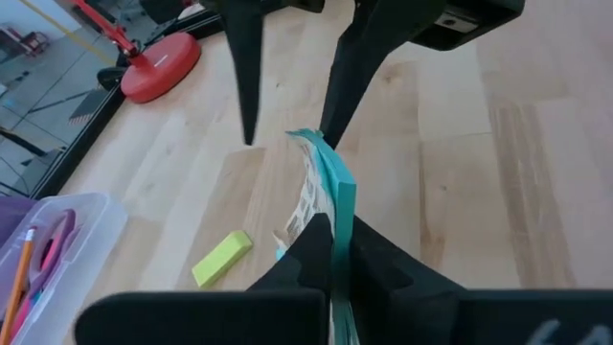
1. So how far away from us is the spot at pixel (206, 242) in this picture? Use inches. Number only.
10.3
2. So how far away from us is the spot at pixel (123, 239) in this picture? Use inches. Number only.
12.4
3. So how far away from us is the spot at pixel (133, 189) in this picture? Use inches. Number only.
14.2
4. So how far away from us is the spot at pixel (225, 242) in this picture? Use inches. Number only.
9.7
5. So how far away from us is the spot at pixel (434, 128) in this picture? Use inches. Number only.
9.1
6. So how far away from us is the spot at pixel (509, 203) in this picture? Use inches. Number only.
7.1
